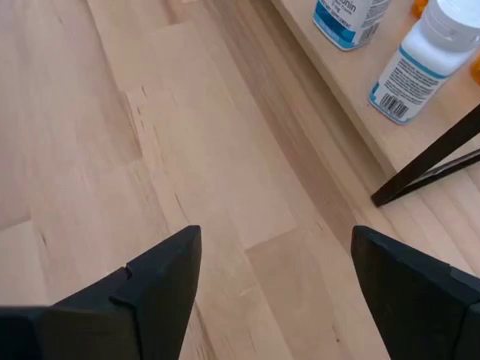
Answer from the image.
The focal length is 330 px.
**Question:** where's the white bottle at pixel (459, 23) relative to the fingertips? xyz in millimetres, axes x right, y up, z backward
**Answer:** (104, 105, -67)

